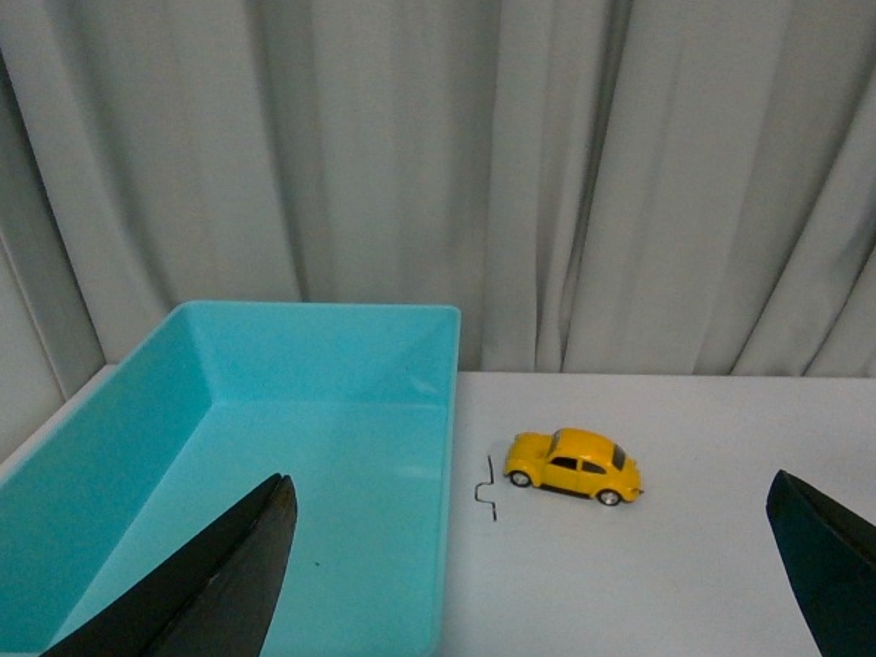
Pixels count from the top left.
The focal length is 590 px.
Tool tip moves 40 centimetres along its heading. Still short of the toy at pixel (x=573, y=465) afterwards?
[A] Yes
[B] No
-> B
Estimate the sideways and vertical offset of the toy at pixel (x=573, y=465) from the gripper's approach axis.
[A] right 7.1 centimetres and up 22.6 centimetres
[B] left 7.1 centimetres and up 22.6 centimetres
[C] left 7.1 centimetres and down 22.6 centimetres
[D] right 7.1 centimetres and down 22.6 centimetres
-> D
